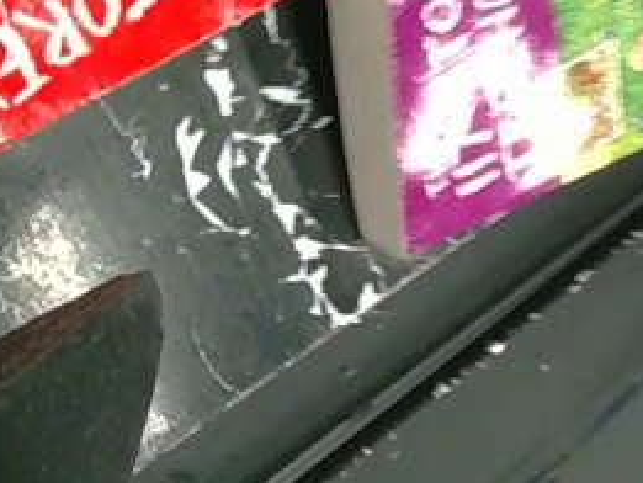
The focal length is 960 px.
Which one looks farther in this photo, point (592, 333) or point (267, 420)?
point (592, 333)

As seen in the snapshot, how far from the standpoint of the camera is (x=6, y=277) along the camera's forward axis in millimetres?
264

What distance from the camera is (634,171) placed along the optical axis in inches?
15.39

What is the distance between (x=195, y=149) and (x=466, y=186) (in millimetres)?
85

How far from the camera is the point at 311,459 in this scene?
12.88 inches

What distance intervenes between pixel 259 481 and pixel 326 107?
0.12 m

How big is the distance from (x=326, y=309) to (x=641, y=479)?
180mm

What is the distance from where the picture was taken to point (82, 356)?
122 mm

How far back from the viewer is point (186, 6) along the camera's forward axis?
0.789 ft

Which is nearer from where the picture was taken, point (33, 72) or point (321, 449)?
point (33, 72)

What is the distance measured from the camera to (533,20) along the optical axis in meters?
0.29

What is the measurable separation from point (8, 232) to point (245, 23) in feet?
0.29

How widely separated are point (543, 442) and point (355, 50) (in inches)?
7.04

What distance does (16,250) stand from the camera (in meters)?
0.27

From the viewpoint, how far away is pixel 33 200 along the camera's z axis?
265 millimetres

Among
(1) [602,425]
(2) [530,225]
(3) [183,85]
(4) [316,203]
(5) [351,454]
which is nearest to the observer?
(3) [183,85]

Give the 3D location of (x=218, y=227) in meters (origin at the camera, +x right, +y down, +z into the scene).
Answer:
(-0.030, -0.004, 0.293)

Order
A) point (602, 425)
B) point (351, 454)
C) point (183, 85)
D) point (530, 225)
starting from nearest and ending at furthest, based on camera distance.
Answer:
1. point (183, 85)
2. point (351, 454)
3. point (530, 225)
4. point (602, 425)

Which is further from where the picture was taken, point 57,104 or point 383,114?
point 383,114

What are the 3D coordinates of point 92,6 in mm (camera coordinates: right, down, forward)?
(-52, -55, 228)

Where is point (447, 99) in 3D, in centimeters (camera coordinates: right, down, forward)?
(3.8, -4.3, 28.7)

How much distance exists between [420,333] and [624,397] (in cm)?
10.8

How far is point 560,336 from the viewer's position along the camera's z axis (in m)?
0.37
